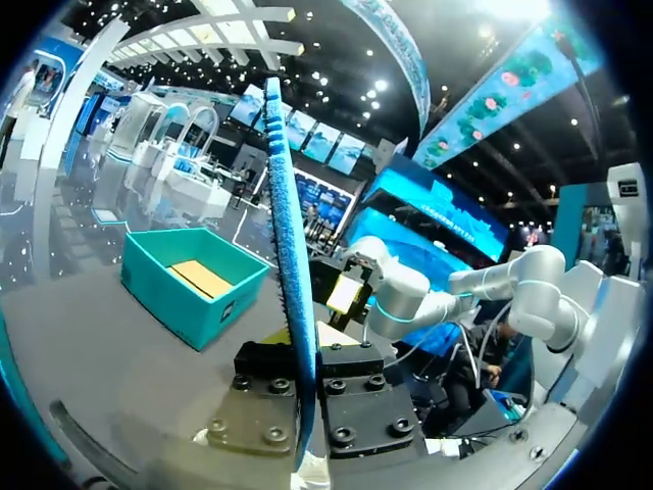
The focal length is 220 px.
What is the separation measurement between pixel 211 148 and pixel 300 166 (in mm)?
3074

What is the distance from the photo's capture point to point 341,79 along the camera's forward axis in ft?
14.39

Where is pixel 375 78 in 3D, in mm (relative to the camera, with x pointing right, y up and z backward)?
(1319, 3887, -3820)

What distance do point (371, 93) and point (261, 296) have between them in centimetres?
566.1

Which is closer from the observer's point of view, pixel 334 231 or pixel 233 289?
pixel 233 289

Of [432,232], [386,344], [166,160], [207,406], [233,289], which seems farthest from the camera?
[166,160]

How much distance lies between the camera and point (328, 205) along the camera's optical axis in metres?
6.33

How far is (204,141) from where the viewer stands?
17.907ft

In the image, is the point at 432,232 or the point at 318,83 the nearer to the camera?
the point at 432,232

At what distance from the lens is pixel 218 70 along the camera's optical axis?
4994mm

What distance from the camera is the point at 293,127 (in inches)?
243.04

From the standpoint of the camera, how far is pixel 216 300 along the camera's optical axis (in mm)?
376

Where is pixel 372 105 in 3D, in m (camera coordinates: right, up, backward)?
(1.454, 3.781, -4.885)

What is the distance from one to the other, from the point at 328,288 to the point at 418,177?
2.46 meters

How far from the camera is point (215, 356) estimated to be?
39.5cm

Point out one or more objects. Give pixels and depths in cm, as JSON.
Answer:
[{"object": "insole", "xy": [288, 246], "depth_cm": 6.1}]

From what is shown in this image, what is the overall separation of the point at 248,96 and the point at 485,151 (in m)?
7.28

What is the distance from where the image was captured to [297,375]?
7.2 centimetres
